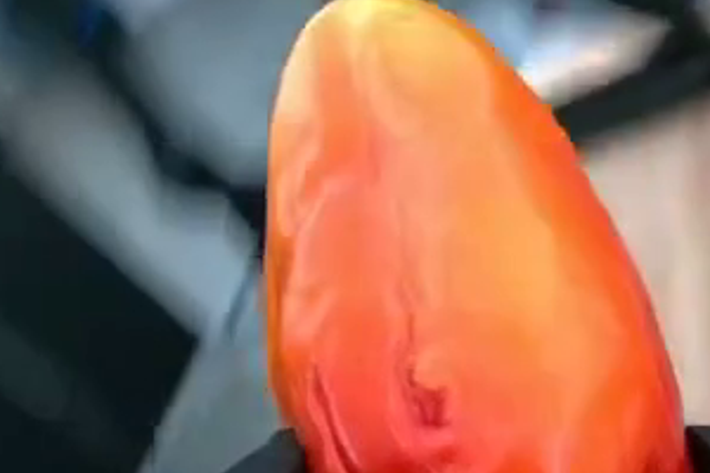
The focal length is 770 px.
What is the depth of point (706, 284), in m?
0.453
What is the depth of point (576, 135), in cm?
62.4
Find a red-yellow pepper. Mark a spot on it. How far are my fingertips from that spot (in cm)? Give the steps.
Where the fingertips would meet: at (496, 456), depth ≈ 10.9 cm
Red-yellow pepper: at (474, 381), depth ≈ 8.6 cm
Ahead = object depth - fingertip depth = 8.6 - 10.9 = -2.3 cm
Right of the fingertips ≈ -0.5 cm
Down from the fingertips ≈ -1.2 cm
Total distance = √(ahead² + right² + down²) = √((-2.3)² + (-0.5)² + (-1.2)²) = 2.6 cm
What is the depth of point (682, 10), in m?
0.548
